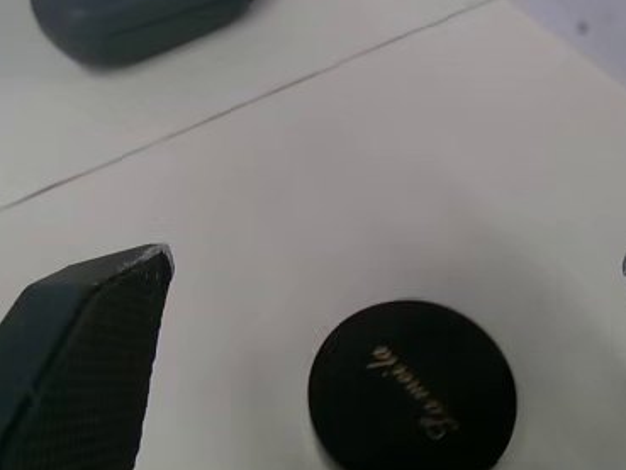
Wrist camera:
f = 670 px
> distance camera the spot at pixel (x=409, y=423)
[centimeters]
15.6 centimeters
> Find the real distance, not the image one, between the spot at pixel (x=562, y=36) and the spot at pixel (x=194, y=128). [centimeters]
15.5 centimeters
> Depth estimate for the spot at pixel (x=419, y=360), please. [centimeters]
16.4 centimeters
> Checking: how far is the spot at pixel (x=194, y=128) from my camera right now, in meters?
0.254 meters
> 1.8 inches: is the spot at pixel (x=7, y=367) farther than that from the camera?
Yes
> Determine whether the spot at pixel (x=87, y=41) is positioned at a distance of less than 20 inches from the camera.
Yes
